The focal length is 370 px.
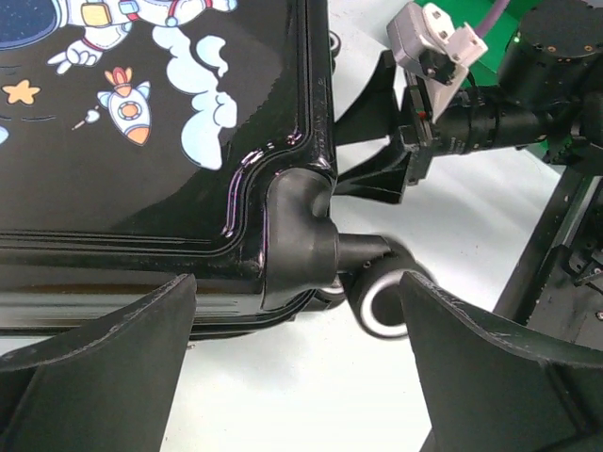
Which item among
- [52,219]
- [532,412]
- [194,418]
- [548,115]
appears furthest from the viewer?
[194,418]

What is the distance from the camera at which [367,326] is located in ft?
0.771

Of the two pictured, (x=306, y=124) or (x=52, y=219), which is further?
(x=306, y=124)

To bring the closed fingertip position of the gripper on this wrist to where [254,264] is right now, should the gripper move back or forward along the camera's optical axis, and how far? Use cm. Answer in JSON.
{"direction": "forward", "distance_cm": 4.6}

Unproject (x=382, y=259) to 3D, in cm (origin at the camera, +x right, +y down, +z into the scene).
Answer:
(3.7, 3.2, 23.9)

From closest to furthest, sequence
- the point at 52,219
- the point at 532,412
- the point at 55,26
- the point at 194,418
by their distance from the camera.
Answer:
1. the point at 532,412
2. the point at 52,219
3. the point at 55,26
4. the point at 194,418

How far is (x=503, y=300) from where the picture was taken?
0.463 meters

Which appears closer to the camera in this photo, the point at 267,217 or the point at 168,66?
the point at 267,217

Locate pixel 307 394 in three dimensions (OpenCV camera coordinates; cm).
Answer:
(-2.1, 19.6, 37.3)

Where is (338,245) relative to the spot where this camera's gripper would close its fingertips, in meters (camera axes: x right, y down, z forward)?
(0.009, 0.004, 0.072)

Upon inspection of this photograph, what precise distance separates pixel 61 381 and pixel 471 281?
46.9 cm

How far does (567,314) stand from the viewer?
47.1 centimetres

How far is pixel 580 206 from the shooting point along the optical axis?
0.550m

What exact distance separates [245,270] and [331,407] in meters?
0.258

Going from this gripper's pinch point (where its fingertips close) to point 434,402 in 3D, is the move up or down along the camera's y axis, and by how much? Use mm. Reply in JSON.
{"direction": "down", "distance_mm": 42}

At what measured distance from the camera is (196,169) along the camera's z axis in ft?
0.684

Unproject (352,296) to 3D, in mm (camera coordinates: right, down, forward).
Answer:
(17, 57, 237)

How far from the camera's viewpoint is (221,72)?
240 mm

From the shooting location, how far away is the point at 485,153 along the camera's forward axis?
0.535m

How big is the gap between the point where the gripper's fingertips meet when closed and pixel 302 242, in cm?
5.8

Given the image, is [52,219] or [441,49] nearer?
[52,219]

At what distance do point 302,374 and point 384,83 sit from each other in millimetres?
304

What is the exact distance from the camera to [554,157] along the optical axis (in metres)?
0.310

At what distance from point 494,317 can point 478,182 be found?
18.21 inches

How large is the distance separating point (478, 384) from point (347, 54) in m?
0.534

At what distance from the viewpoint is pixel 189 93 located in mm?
229

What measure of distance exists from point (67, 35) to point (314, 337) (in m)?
0.343
